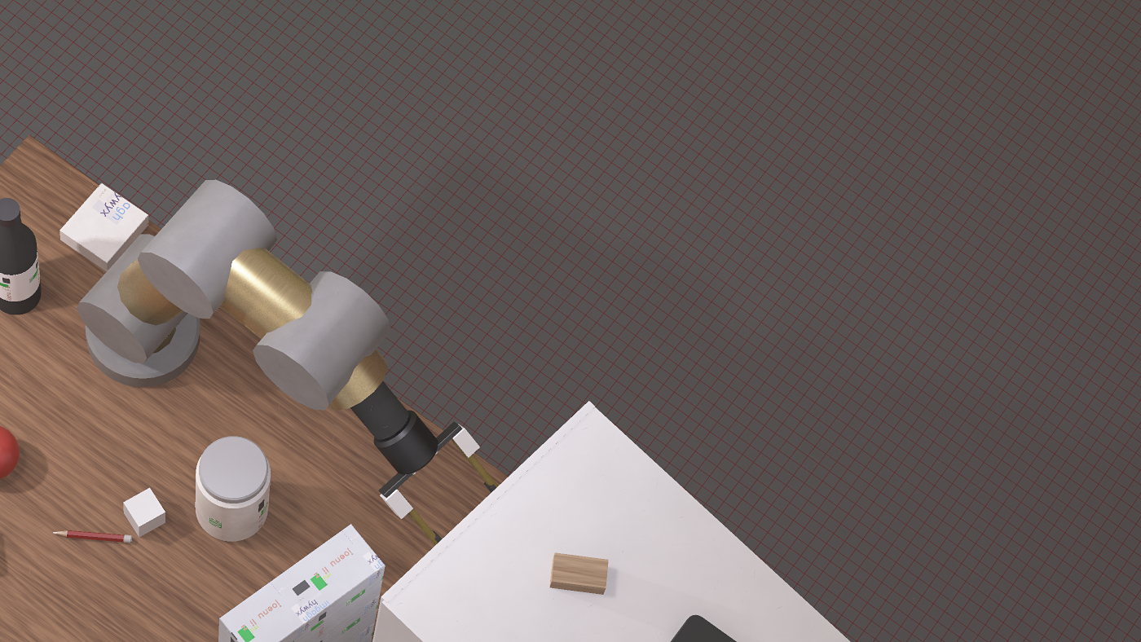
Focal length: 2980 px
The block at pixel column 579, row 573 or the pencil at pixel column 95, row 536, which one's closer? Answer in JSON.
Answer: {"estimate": "block"}
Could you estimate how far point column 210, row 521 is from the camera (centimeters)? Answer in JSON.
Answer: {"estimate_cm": 352}
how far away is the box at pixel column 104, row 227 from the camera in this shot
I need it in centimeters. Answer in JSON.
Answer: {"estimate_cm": 369}
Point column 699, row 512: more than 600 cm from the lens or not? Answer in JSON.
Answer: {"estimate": false}
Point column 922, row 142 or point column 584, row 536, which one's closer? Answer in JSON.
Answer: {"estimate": "point column 584, row 536"}
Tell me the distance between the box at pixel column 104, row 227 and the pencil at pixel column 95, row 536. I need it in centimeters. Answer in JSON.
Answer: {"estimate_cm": 40}
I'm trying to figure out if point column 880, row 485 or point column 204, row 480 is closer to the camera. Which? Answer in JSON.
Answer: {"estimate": "point column 204, row 480"}
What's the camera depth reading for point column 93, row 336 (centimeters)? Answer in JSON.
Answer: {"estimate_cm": 362}
